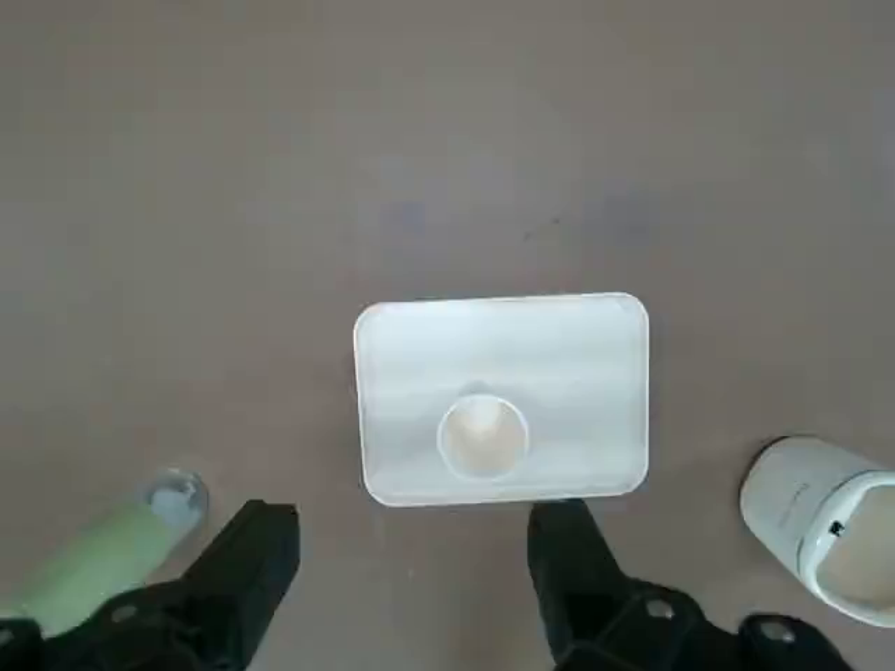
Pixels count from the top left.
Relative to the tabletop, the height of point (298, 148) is 0.000 metres.
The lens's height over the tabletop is 0.564 metres.
